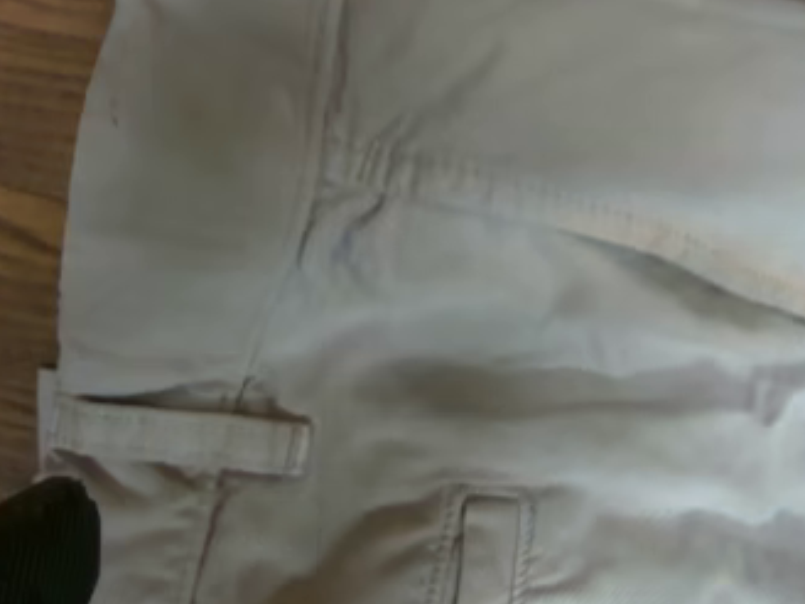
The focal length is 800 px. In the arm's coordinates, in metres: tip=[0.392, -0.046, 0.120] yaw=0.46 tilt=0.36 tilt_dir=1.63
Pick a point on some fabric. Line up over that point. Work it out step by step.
Fabric: pixel (590, 268)
Where the gripper would land: (414, 318)
Offset right in the image ≈ 0.046 m
Offset up in the image ≈ 0.012 m
Image right, in the arm's axes = (cos(yaw), sin(yaw)) = (cos(0.46), sin(0.46)) = (0.896, 0.444)
Image up, in the arm's axes = (-sin(yaw), cos(yaw)) = (-0.444, 0.896)
Move = offset right × image right + offset up × image up = 0.046 × (0.896, 0.444) + 0.012 × (-0.444, 0.896) = (0.036, 0.031) m
Target = tip + move = (0.392, -0.046) + (0.036, 0.031) = (0.428, -0.015) m
Length of the move = √(0.036² + 0.031²) = 0.048 m
Lined up already (within 0.02 m)? 0.048 ≥ 0.02, so no
